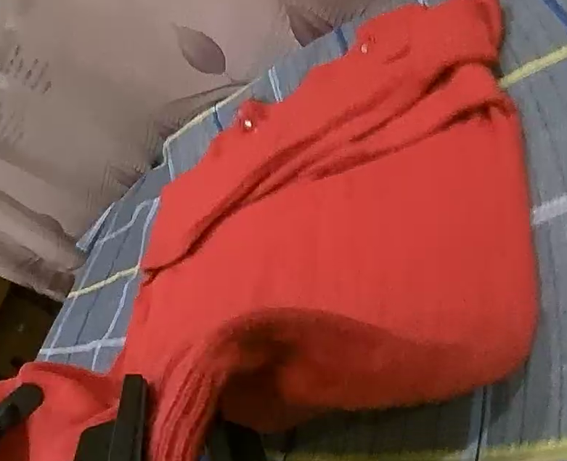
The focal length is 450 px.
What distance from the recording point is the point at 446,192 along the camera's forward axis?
0.759 ft

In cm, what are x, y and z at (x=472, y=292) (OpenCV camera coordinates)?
(8.6, 2.5, 18.7)

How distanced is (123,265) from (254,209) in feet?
0.947

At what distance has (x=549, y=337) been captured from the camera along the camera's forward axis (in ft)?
0.517

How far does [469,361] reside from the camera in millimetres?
155

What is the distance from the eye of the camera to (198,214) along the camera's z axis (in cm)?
41.5

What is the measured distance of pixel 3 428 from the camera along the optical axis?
0.222m

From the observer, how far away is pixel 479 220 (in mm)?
206

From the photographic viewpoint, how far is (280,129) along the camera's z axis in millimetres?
441

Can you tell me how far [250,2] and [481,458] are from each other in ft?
1.586

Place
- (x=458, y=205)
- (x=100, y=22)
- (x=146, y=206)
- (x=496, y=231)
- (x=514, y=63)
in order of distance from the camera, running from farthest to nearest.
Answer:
1. (x=146, y=206)
2. (x=100, y=22)
3. (x=514, y=63)
4. (x=458, y=205)
5. (x=496, y=231)

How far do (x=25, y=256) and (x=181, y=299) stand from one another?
0.850m

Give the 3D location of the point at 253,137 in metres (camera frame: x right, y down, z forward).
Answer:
(-0.030, -0.099, 0.472)

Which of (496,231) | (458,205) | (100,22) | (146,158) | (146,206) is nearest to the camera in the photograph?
(496,231)

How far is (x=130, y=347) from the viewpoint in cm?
39.1

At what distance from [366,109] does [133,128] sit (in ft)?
1.497

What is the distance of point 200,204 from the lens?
0.428 meters

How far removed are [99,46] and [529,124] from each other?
52.1cm

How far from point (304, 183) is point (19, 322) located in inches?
43.10

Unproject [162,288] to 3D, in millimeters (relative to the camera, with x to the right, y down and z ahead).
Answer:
(-117, 56, 420)

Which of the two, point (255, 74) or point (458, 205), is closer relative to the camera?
point (458, 205)

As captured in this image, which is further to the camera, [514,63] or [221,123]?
[221,123]

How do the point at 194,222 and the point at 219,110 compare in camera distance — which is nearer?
the point at 194,222
